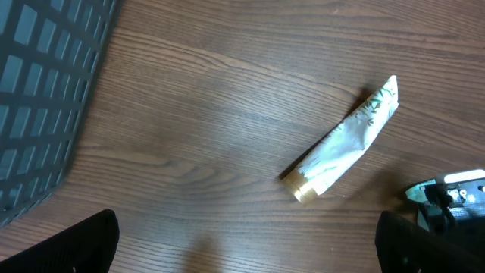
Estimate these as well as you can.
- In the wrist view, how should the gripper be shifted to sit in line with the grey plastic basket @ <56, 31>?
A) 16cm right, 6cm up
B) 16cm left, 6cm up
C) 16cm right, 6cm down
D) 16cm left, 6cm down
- B
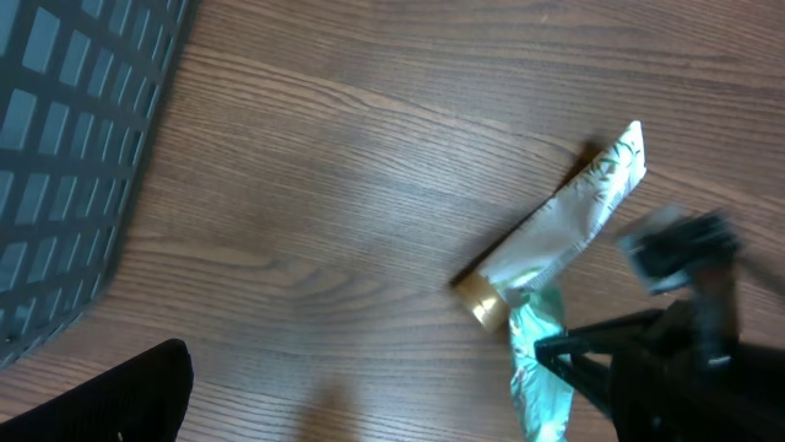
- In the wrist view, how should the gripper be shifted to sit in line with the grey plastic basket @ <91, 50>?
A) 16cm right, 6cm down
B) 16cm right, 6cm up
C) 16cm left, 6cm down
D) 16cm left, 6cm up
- D
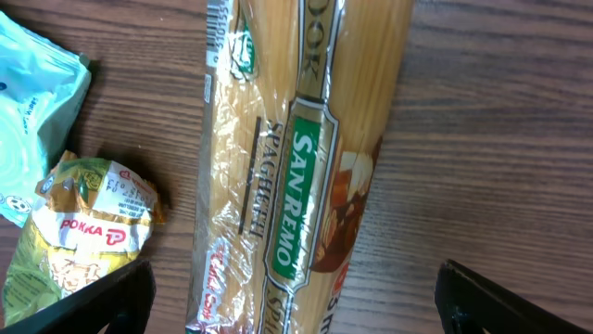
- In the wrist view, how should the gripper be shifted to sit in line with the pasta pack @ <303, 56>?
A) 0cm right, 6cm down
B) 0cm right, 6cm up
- B
